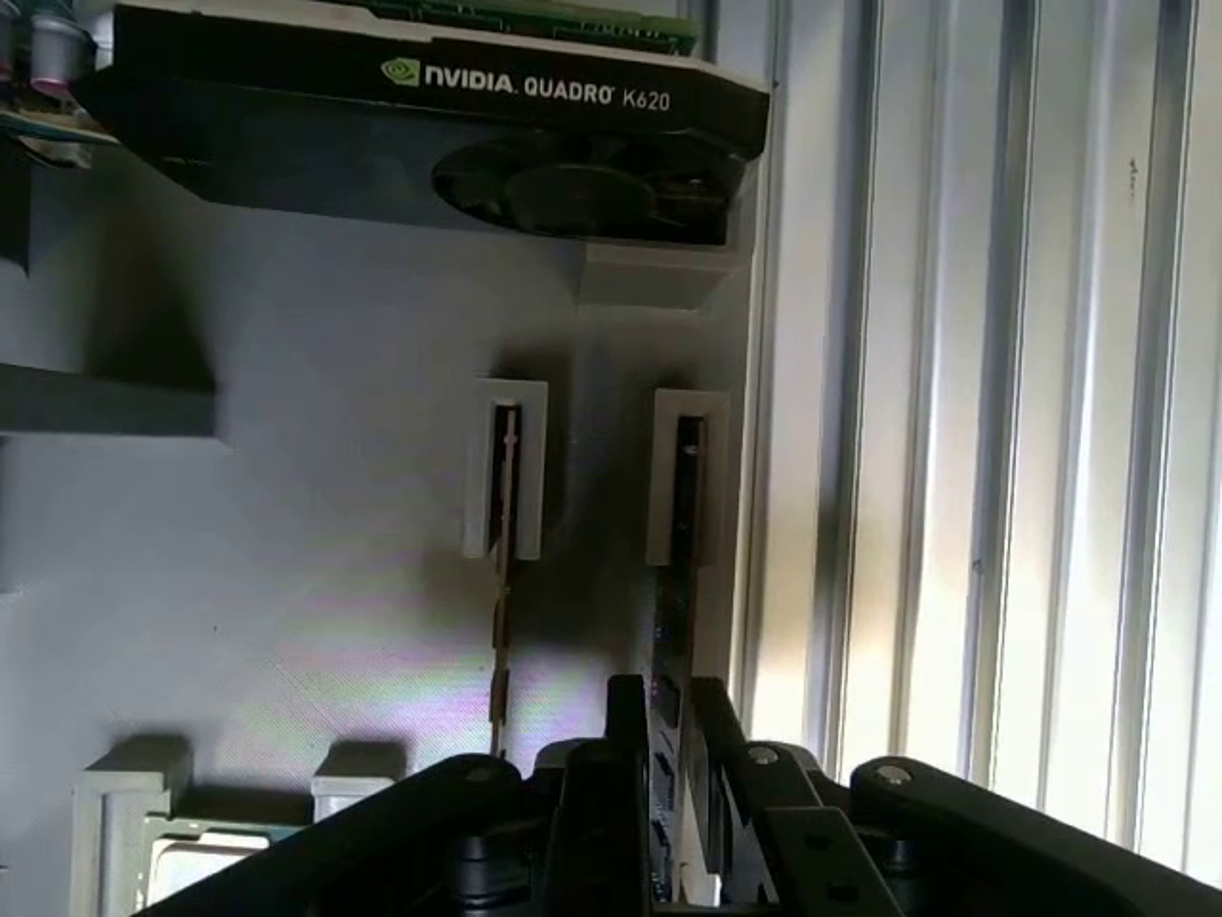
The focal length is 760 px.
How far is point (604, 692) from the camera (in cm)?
17.3
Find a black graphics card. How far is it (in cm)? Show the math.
Position in the image: (302, 106)
Edge pixels: (77, 81), (755, 156)
Span in the image = √((755 - 77)² + (156 - 81)²) = 682 px
Real span ≈ 8.7 cm
Depth = focal length × real span / span in the image = 760 × 8.7 / 682 = 9.7 cm
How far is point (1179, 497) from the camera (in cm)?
18.8
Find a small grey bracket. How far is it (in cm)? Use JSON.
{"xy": [673, 402], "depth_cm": 15.6}
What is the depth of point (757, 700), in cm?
18.0
